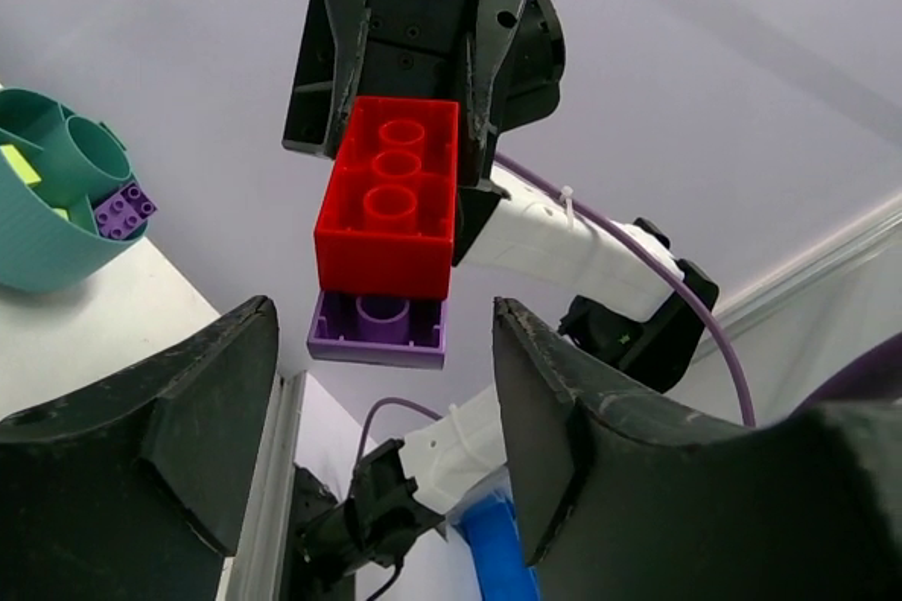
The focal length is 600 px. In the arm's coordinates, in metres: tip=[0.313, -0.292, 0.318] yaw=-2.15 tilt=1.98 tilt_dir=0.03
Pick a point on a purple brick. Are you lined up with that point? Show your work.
Purple brick: pixel (377, 327)
Going straight down, the gripper lands at: (382, 308)
Error right in the picture ≈ 0.002 m
Error up in the picture ≈ -0.010 m
Picture right, in the arm's axes = (cos(yaw), sin(yaw)) = (cos(-2.15), sin(-2.15)) = (-0.547, -0.837)
Picture up, in the arm's axes = (-sin(yaw), cos(yaw)) = (0.837, -0.547)
Move = error right * picture right + error up * picture up = 0.002 * (-0.547, -0.837) + (-0.010) * (0.837, -0.547) = (-0.009, 0.004) m
Target = tip + move = (0.313, -0.292) + (-0.009, 0.004) = (0.304, -0.288) m
Distance to move = sqrt((-0.009)^2 + 0.004^2) = 0.010 m
Lined up (within 0.02 m)? 0.010 < 0.02, so yes
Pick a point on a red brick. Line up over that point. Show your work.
Red brick: pixel (388, 198)
Going straight down, the gripper lands at: (382, 308)
Error right in the picture ≈ -0.021 m
Error up in the picture ≈ 0.001 m
Picture right, in the arm's axes = (cos(yaw), sin(yaw)) = (cos(-2.15), sin(-2.15)) = (-0.547, -0.837)
Picture up, in the arm's axes = (-sin(yaw), cos(yaw)) = (0.837, -0.547)
Move = error right * picture right + error up * picture up = -0.021 * (-0.547, -0.837) + 0.001 * (0.837, -0.547) = (0.012, 0.017) m
Target = tip + move = (0.313, -0.292) + (0.012, 0.017) = (0.325, -0.275) m
Distance to move = sqrt(0.012^2 + 0.017^2) = 0.021 m
Lined up already (within 0.02 m)? 0.021 >= 0.02, so no
